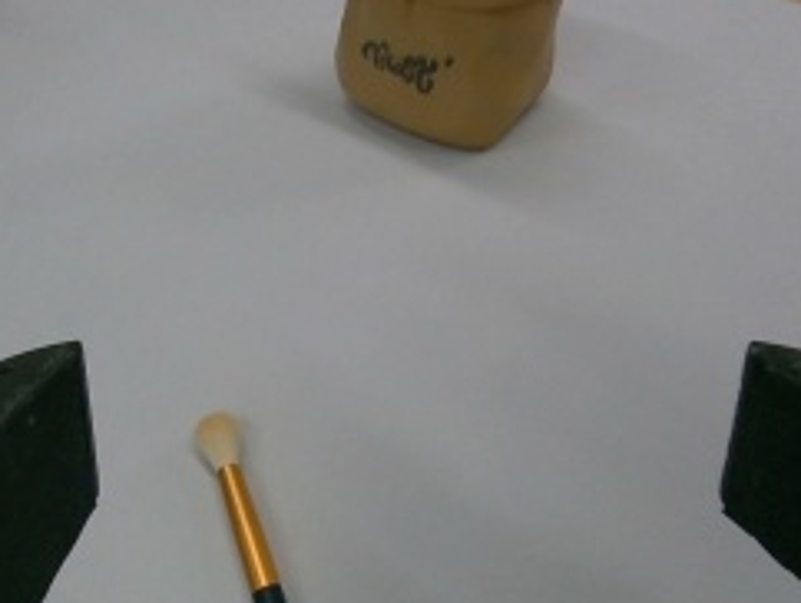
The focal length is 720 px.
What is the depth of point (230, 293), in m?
0.237
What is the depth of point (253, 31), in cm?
34.4
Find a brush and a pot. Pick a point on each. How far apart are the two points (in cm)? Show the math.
Brush: pixel (253, 561), depth ≈ 17.5 cm
Pot: pixel (451, 38), depth ≈ 24.2 cm
Gap in the image plane ≈ 16.5 cm
Depth gap = 24.2 - 17.5 = 6.7 cm
Straight-line distance = √(gap in the image plane² + depth gap²) = √(16.5² + 6.7²) = 17.8 cm
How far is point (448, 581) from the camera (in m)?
0.173
